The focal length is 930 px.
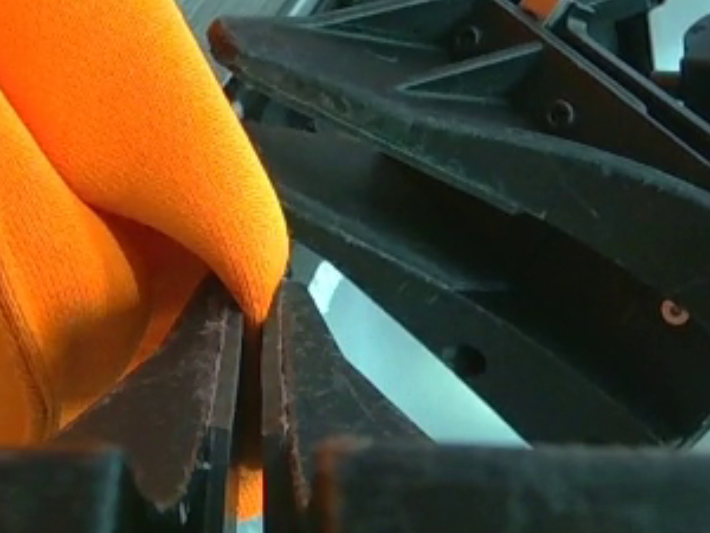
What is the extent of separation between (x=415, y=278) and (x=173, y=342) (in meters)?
0.085

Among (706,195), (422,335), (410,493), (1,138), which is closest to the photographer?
(410,493)

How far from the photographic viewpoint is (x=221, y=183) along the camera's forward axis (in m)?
0.120

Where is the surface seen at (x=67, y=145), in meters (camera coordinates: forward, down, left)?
(0.120, -0.016, 0.038)

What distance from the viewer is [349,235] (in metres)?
0.183

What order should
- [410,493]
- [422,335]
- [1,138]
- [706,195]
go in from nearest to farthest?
1. [410,493]
2. [1,138]
3. [706,195]
4. [422,335]

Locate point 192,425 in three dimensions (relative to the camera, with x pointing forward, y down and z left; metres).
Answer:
(0.085, 0.014, 0.015)

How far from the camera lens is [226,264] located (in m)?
0.121

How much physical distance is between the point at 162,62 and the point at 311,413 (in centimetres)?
5.4

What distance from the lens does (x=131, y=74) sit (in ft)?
0.386

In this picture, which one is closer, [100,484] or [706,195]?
[100,484]

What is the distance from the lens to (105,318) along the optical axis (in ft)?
0.414

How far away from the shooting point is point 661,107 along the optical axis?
203 millimetres

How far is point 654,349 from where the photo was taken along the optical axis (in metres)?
0.192

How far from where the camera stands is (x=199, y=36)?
36.6 centimetres

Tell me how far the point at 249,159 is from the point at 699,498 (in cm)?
9.6

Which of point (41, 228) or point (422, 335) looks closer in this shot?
point (41, 228)

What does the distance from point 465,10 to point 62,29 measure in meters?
0.118

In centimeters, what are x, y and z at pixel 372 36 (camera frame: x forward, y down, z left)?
(19.7, -4.9, -0.4)

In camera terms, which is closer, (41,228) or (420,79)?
(41,228)

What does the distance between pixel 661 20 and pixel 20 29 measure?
30.8cm

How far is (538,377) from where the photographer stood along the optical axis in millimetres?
196

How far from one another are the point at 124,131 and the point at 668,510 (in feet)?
0.318
